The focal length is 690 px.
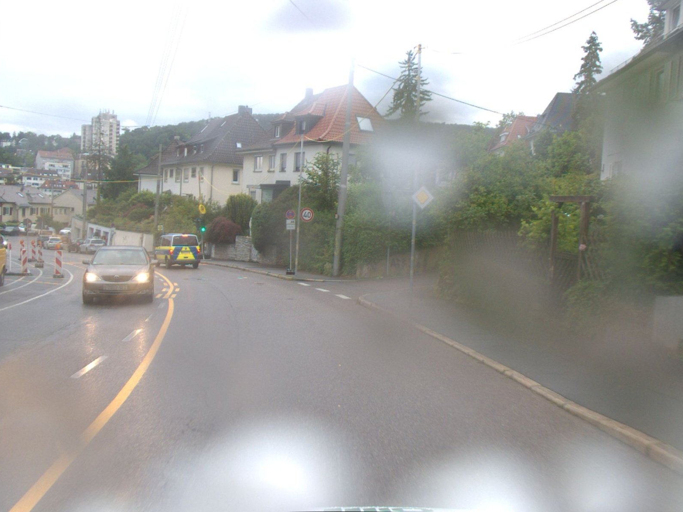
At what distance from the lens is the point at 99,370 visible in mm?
8595

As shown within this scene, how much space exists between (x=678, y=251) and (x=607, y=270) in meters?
1.43

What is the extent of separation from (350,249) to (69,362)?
72.3 feet

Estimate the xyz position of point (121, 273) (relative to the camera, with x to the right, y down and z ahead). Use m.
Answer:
(-5.88, 0.44, 18.47)

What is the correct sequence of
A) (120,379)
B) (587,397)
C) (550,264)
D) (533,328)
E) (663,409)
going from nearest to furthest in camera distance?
1. (663,409)
2. (587,397)
3. (120,379)
4. (533,328)
5. (550,264)

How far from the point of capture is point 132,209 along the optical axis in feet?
258

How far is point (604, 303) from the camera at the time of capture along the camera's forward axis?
1158cm

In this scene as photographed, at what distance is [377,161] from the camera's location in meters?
43.4

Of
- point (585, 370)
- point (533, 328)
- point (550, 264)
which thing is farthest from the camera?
point (550, 264)

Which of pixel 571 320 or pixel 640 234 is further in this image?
pixel 571 320

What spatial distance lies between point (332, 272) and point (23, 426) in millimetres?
26543

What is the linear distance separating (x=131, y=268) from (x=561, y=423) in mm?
14839

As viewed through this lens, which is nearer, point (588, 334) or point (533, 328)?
point (588, 334)

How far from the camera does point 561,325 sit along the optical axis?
13.1 meters

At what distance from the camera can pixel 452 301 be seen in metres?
18.2

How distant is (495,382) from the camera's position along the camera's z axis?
8018 mm

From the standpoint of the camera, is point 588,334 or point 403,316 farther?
point 403,316

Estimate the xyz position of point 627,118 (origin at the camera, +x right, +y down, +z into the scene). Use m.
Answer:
(11.20, -5.12, 26.89)

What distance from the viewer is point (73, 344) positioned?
1074 cm

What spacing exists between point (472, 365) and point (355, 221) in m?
20.8

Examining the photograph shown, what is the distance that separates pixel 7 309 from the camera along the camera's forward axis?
16232mm

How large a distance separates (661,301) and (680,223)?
3.88ft

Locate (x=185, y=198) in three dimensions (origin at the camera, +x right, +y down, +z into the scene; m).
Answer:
(-14.52, -5.12, 64.18)
